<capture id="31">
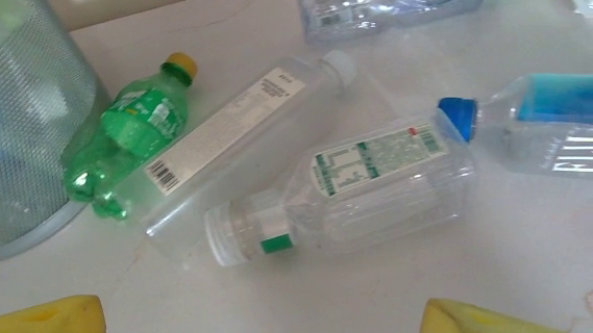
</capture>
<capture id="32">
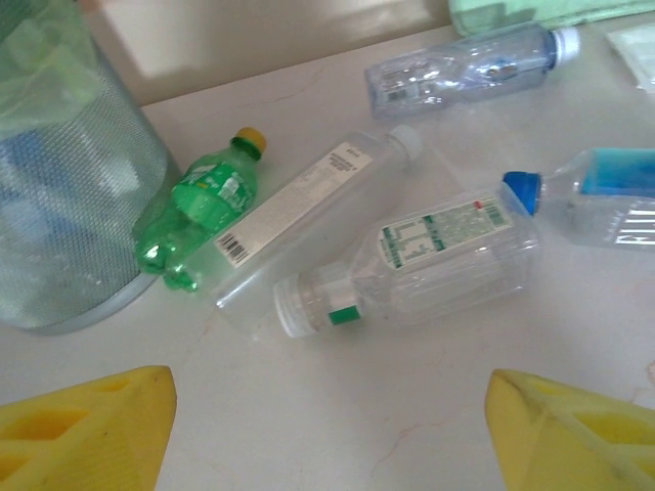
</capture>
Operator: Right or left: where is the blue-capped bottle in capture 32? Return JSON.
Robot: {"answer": "right"}
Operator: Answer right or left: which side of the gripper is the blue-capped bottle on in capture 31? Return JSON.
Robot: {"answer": "right"}
